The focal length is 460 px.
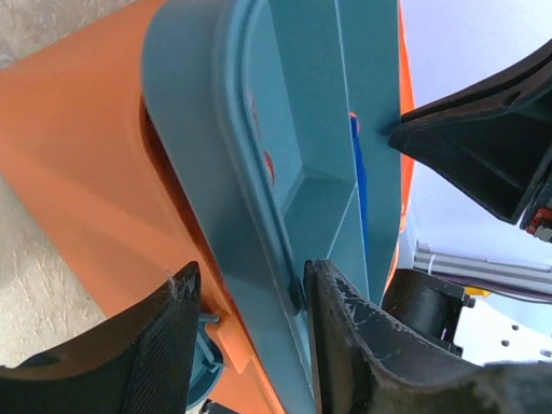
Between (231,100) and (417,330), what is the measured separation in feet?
1.022

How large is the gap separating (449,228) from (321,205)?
539mm

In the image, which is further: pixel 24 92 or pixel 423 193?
pixel 423 193

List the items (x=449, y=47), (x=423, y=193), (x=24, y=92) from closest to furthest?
(x=24, y=92), (x=449, y=47), (x=423, y=193)

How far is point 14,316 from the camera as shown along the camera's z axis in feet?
0.776

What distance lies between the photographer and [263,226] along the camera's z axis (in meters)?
0.129

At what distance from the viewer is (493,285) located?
702 millimetres

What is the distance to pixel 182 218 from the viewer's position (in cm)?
15.0

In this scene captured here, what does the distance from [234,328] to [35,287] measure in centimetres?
12.7

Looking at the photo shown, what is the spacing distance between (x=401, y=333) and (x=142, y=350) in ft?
0.158

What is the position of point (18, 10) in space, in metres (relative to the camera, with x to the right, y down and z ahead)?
(-0.123, -0.094, 0.219)

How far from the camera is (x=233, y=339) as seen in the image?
17.9 centimetres

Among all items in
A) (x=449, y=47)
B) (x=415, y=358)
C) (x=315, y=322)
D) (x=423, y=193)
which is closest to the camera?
(x=415, y=358)

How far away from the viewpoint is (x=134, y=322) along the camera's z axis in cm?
9.5

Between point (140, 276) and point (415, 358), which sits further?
point (140, 276)

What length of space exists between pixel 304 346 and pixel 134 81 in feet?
0.350

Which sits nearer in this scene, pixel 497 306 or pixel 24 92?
pixel 24 92

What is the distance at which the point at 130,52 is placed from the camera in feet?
0.468

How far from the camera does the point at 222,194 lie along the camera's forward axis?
0.126 m

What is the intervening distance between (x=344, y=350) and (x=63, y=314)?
0.222 metres

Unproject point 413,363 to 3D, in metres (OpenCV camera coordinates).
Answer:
(0.021, 0.024, 0.071)

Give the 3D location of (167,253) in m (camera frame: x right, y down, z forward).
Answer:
(-0.039, 0.017, 0.171)

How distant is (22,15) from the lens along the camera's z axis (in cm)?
22.0
